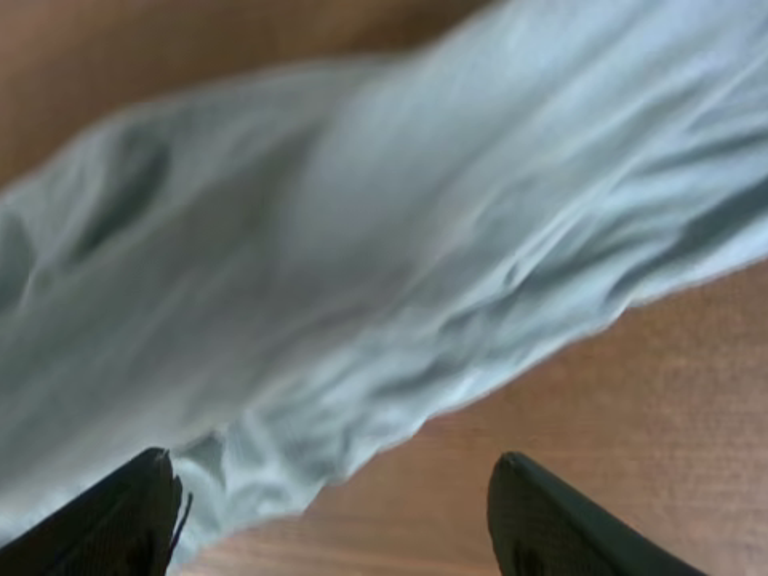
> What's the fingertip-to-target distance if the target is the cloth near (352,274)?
about 9 centimetres
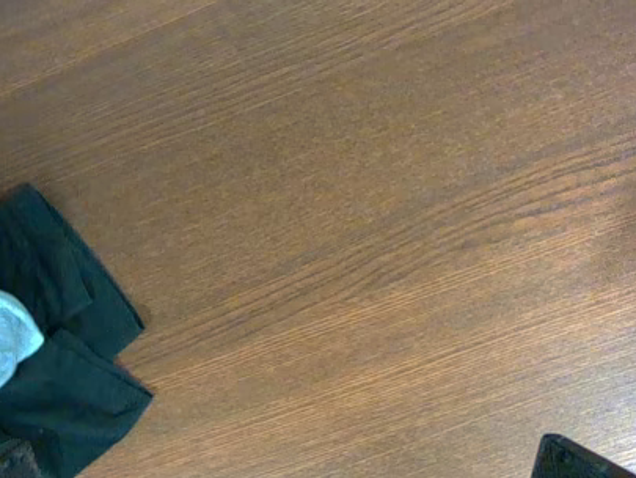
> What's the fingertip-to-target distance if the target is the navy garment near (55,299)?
about 35 centimetres
